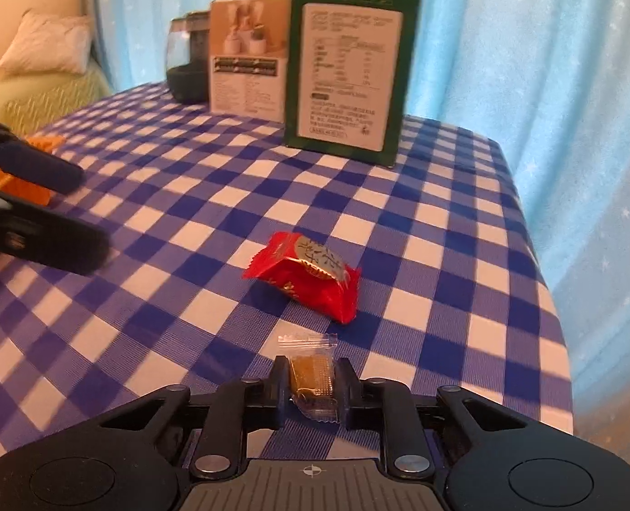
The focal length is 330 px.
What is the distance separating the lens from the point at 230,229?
25.5 centimetres

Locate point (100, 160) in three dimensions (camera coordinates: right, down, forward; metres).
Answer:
(-0.263, -0.124, 0.350)

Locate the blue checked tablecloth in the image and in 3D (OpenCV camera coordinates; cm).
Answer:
(167,205), at (-12.8, -4.5, 27.6)

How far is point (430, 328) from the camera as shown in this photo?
196 mm

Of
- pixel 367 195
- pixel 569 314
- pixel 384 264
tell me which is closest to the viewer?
pixel 384 264

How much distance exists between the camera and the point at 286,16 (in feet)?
1.15

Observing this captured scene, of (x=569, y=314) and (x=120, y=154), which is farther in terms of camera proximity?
(x=569, y=314)

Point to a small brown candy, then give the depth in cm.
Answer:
(311,374), 13.1 cm

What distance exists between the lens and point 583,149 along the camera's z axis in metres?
0.43

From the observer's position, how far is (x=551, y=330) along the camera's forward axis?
19.8 centimetres

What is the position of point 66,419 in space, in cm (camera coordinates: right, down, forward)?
(-13.4, 8.4, 13.1)

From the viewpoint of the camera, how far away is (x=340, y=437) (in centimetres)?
14.3

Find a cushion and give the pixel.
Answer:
(44, 45)

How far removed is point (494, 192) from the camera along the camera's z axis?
1.102 feet

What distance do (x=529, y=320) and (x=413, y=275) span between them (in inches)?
3.63

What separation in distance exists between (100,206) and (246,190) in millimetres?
144

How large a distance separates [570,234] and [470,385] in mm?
544

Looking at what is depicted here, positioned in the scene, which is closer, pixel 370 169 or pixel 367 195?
pixel 367 195

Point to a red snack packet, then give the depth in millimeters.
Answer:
(308,275), 191 millimeters

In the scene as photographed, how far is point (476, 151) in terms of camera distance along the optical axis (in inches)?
17.18

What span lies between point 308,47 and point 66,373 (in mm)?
341
